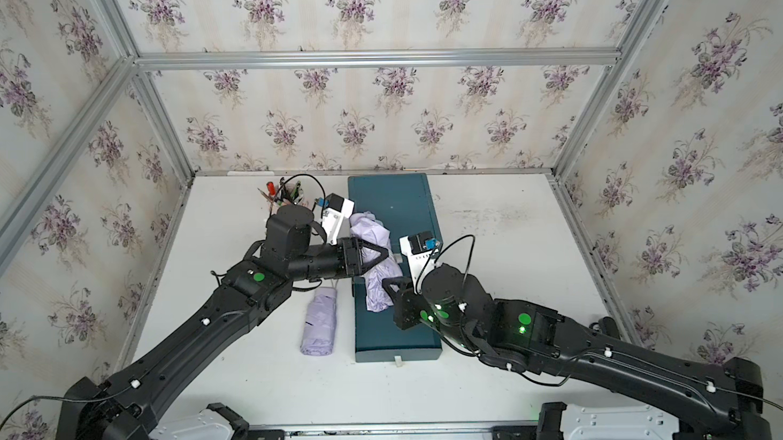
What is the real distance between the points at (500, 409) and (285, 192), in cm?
70.9
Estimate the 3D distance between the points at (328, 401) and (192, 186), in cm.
74.2
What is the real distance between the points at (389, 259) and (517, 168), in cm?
77.8
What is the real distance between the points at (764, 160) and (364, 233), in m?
0.712
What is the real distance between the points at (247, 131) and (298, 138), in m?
0.150
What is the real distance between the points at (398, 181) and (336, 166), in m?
0.401
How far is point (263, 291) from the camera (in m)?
0.538
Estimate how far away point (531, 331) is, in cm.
48.1
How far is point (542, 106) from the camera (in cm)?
110.5
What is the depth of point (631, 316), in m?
0.978
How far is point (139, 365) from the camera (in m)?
0.438
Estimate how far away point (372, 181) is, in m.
0.902
